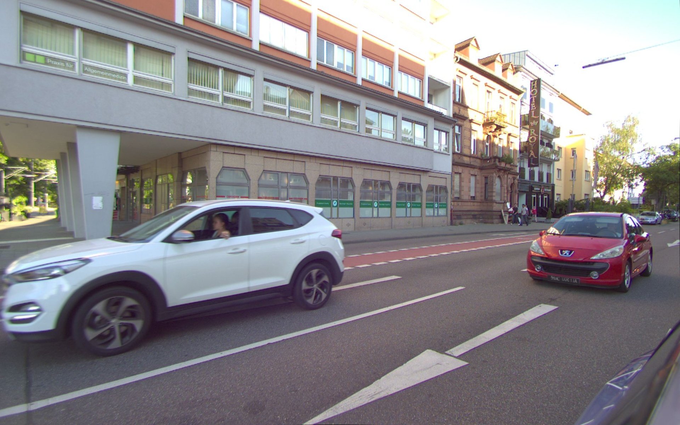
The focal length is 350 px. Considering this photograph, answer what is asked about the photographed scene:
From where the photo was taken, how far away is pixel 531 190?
3824cm

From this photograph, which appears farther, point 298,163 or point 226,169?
point 298,163

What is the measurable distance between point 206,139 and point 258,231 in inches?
431

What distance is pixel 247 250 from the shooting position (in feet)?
15.4

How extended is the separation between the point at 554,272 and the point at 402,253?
17.6 ft

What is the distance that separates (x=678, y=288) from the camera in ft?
21.9

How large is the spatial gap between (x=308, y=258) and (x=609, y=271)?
5.51 meters

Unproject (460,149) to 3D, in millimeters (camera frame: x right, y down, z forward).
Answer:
(10308, -4653, 28986)

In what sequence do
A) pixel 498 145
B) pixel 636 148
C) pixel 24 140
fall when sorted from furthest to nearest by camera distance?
pixel 636 148
pixel 498 145
pixel 24 140

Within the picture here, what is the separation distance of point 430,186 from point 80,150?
859 inches

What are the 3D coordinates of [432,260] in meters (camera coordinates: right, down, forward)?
(2.89, 1.49, 10.45)

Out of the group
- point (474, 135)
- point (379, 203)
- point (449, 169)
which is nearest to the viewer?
point (379, 203)

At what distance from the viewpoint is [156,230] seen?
5.36 meters

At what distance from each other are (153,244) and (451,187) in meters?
26.1

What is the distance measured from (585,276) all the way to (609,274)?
1.20ft

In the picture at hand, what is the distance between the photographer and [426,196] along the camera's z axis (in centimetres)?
2541

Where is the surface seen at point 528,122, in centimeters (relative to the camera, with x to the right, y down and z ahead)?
(1985, -852, 3614)

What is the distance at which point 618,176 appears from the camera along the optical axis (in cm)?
4596

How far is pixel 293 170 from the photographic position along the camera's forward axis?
58.5 ft

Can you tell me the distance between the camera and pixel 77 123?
38.5ft

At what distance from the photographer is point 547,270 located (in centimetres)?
712

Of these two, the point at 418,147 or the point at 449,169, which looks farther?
the point at 449,169

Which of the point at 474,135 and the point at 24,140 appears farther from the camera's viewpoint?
the point at 474,135
